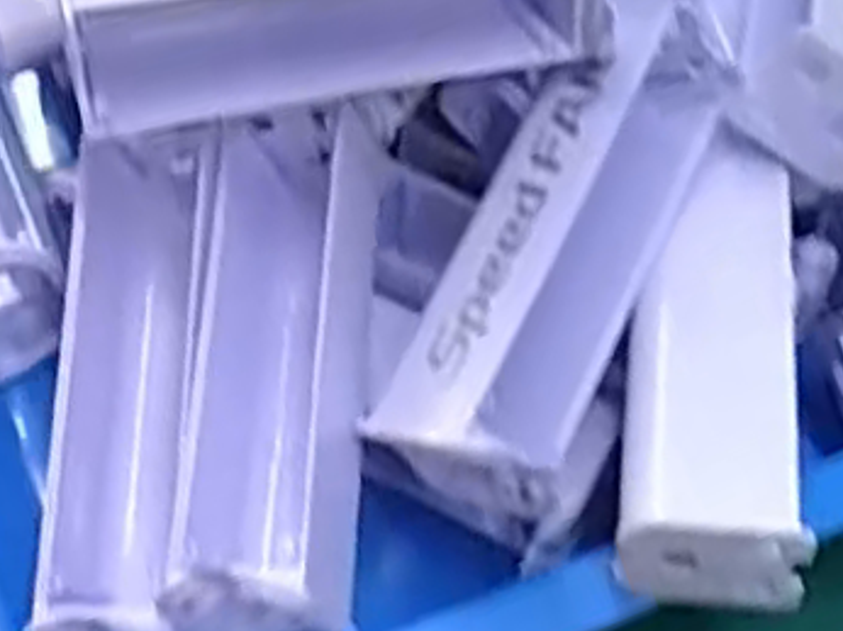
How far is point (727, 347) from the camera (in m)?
0.265
